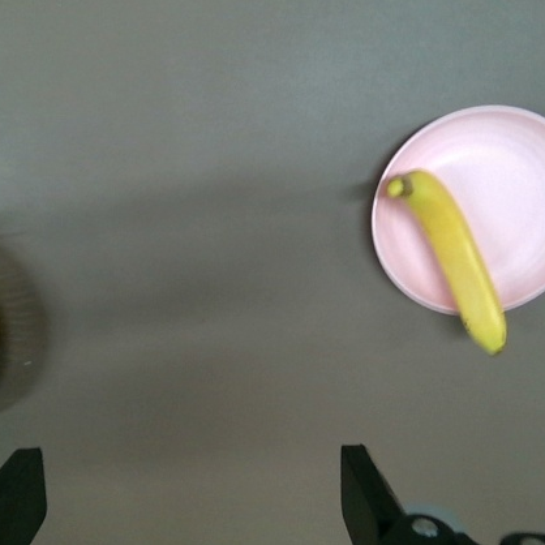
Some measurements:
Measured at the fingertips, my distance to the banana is 380 mm.
